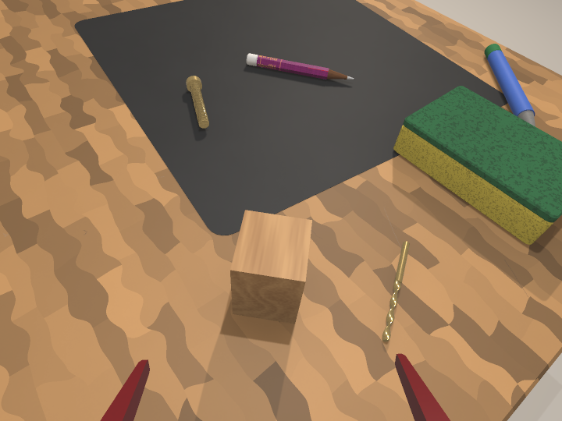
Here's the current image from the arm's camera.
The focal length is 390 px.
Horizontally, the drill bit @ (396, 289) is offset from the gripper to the right.
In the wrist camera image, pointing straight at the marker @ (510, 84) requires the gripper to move up.
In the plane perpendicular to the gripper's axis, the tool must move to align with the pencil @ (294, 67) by 22 mm to the right and 63 mm up.
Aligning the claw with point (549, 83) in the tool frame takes 267 mm to the right and 48 mm up.
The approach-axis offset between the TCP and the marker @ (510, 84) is 268 mm.
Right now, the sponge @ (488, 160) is 208 mm from the gripper tips.
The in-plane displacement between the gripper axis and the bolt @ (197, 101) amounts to 55 mm to the left and 42 mm up.
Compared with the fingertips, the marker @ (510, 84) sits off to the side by 212 mm to the right.
